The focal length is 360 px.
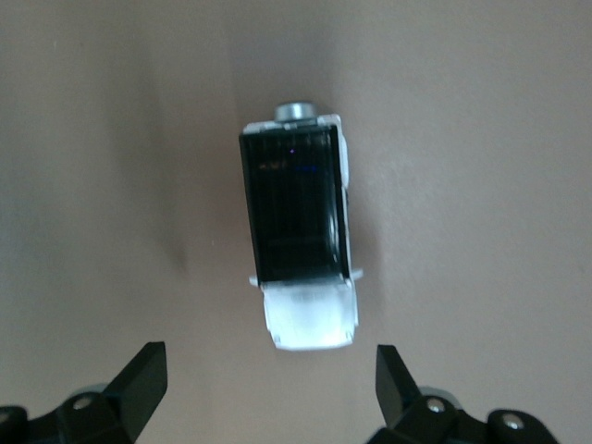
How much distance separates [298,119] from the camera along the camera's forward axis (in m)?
0.168

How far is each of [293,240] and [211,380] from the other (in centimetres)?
13.6

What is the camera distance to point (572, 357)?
22.6 centimetres

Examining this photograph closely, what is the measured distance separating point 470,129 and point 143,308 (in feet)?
0.747

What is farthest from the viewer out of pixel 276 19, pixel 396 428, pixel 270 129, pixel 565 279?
pixel 565 279

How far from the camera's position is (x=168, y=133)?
0.209 m

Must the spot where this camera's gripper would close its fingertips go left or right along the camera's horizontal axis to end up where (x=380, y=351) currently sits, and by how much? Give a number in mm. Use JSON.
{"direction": "right", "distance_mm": 43}

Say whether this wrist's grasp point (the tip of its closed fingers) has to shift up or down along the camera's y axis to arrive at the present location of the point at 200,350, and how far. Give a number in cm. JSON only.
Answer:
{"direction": "down", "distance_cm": 2.4}

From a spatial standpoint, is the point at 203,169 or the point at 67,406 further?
the point at 203,169

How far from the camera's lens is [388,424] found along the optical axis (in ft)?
0.418

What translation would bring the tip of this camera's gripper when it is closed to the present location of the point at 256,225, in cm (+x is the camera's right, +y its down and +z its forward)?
(-0.8, -5.9, 0.3)

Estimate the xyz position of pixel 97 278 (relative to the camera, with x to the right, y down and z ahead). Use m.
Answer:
(-0.130, 0.036, 0.230)

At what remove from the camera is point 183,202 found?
21.7 centimetres

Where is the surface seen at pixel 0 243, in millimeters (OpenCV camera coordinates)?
(-191, 13, 228)

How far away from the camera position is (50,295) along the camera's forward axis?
0.767 ft

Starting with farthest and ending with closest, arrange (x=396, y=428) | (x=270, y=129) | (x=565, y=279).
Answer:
(x=565, y=279) > (x=270, y=129) > (x=396, y=428)

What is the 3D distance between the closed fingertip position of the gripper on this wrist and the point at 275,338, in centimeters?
3.0

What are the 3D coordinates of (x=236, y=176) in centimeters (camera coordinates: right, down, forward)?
(-3.7, -2.8, 21.2)

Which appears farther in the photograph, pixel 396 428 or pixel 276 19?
pixel 276 19

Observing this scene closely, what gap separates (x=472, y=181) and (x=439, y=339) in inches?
3.99

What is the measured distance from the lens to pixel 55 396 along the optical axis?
0.821ft

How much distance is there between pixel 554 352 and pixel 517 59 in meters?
0.180

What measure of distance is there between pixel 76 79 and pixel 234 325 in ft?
0.574

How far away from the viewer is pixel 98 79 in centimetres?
20.4

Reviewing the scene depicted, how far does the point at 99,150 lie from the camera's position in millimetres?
213

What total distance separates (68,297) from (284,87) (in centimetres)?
19.3

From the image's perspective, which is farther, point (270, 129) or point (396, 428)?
point (270, 129)
